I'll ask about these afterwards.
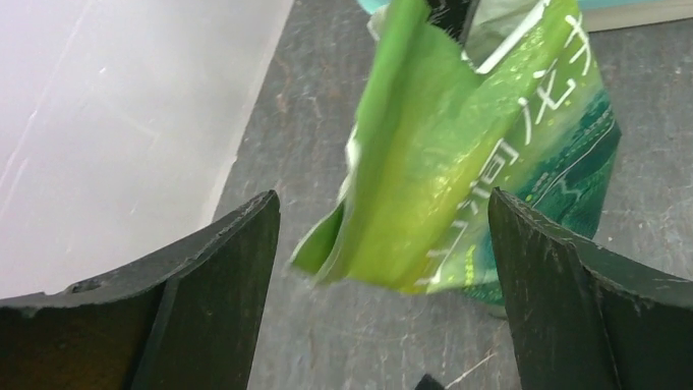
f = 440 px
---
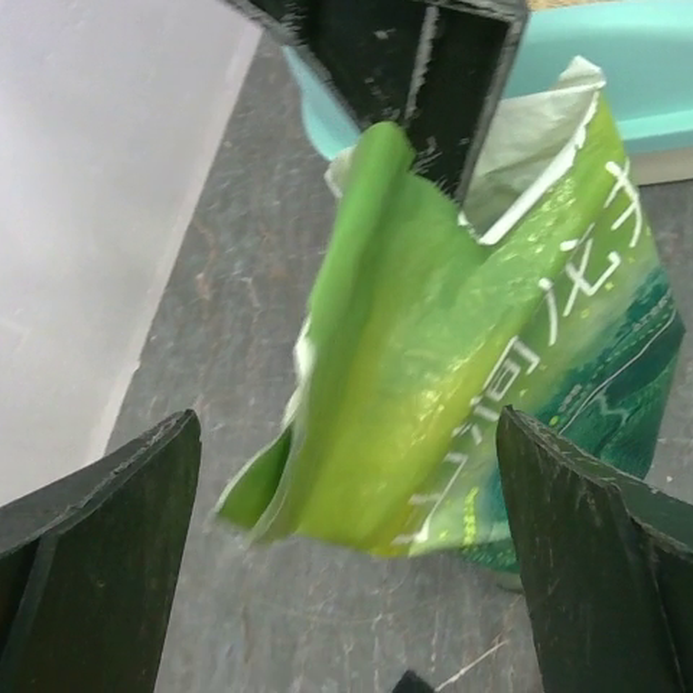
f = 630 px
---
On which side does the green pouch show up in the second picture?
Right
